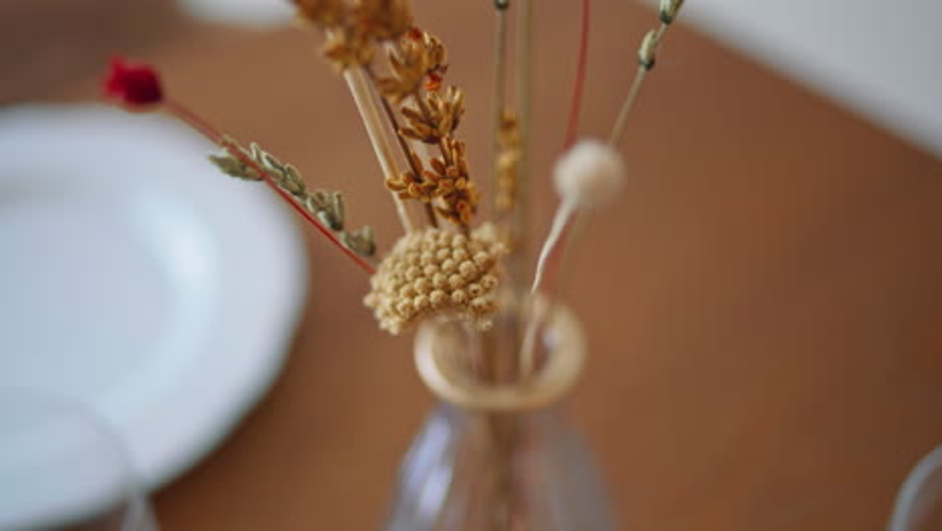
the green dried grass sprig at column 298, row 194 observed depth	0.277m
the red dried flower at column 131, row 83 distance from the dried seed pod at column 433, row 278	0.071m
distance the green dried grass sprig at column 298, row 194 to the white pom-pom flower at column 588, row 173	0.058m
